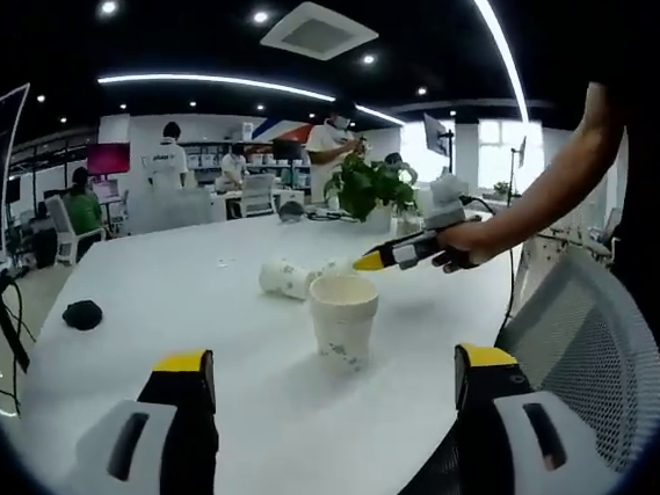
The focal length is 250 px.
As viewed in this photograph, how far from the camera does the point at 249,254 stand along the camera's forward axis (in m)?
0.68

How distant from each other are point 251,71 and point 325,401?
440.6cm

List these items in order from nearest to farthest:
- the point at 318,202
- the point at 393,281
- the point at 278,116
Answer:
the point at 393,281, the point at 318,202, the point at 278,116

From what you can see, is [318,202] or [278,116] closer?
[318,202]

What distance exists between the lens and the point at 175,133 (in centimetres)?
193.8

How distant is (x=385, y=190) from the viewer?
2.827ft

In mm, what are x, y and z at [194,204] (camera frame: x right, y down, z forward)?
(-673, -205, 1072)

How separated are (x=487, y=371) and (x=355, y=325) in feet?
0.54

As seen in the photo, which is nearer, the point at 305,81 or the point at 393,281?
the point at 393,281

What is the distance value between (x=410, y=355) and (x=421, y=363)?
0.02 metres

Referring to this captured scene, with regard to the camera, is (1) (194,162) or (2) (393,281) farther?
(1) (194,162)

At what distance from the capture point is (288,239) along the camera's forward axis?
2.786ft

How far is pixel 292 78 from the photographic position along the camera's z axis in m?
3.63

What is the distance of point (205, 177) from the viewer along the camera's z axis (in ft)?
14.84

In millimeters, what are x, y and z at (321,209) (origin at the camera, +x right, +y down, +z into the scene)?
(-46, -213, 1360)

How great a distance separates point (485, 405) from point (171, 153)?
2.60 meters

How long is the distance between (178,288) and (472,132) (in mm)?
6140

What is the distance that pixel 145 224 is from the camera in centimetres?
89.5

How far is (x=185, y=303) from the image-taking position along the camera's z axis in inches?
15.54

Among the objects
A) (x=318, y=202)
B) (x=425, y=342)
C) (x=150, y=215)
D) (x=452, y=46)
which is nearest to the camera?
(x=425, y=342)

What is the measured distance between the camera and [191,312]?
36.9cm

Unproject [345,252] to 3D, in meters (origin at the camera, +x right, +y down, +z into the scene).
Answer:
(0.044, 0.014, 0.717)

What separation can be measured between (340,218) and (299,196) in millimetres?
2346
